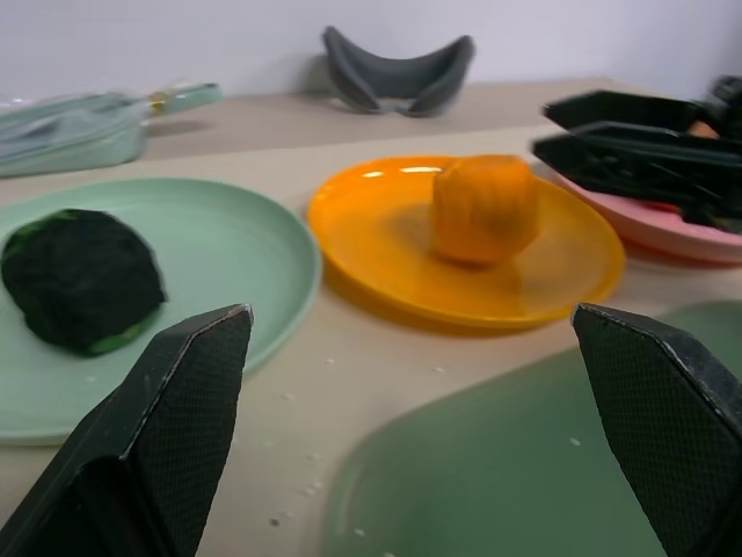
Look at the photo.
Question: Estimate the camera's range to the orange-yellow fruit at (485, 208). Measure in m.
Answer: I'd say 0.243 metres.

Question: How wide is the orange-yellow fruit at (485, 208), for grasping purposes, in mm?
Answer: Around 60 millimetres across.

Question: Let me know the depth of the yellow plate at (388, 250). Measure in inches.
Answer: I'd say 11.2 inches.

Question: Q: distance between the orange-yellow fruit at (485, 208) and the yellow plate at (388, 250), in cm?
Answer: They're about 6.7 centimetres apart.

